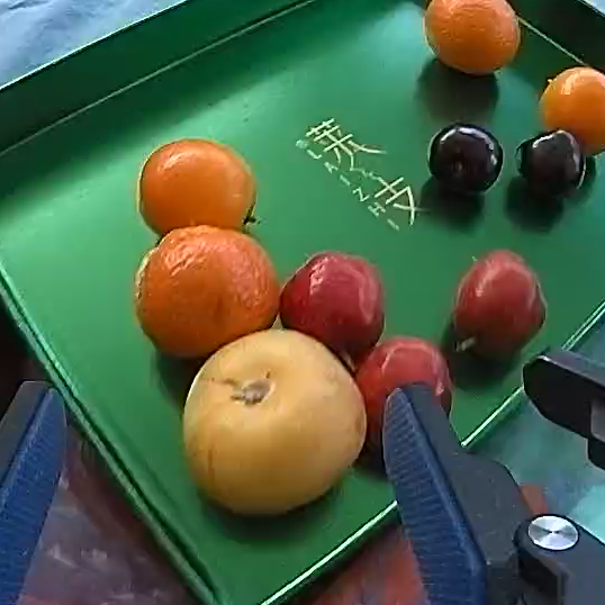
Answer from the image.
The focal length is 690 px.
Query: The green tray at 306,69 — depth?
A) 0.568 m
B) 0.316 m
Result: B)
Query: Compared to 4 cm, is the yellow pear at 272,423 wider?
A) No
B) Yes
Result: B)
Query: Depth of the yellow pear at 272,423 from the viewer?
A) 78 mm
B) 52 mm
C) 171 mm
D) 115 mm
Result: C)
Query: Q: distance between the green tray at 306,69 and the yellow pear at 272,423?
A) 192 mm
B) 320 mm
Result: A)
